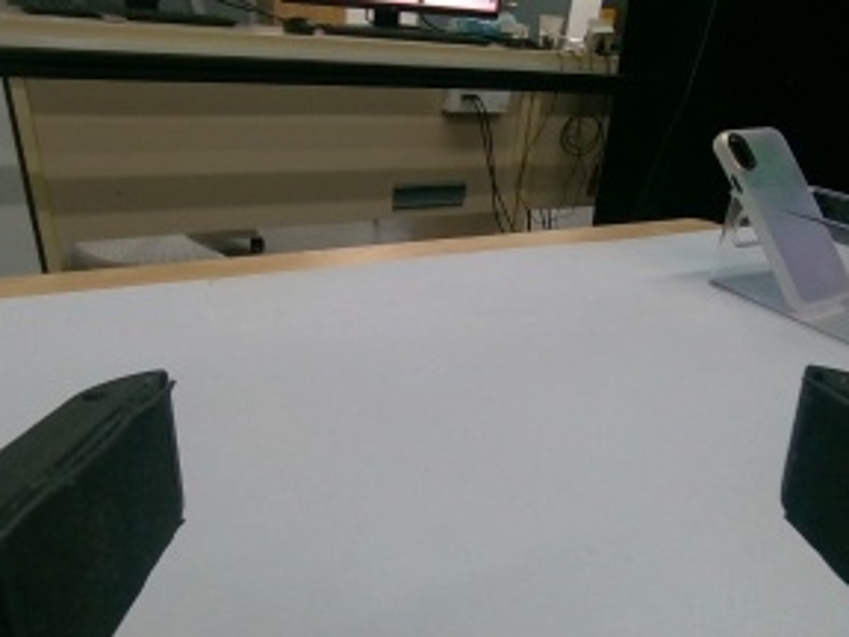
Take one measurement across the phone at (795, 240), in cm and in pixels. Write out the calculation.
Physical size ≈ 15.1 cm
Endpoints: (742, 130), (829, 310)
Size in pixels = √((829 − 742)² + (310 − 130)²) = 200 px
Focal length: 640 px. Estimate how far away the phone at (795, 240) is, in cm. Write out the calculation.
Depth = focal length × physical size ÷ size in pixels = 640 × 15.1 ÷ 200 = 48.3 cm
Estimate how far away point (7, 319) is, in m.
0.365
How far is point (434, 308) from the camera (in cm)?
42.7
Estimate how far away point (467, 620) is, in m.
0.204
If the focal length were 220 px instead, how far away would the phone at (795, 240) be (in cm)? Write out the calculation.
Depth = focal length × physical size ÷ size in pixels = 220 × 15.1 ÷ 200 = 16.6 cm
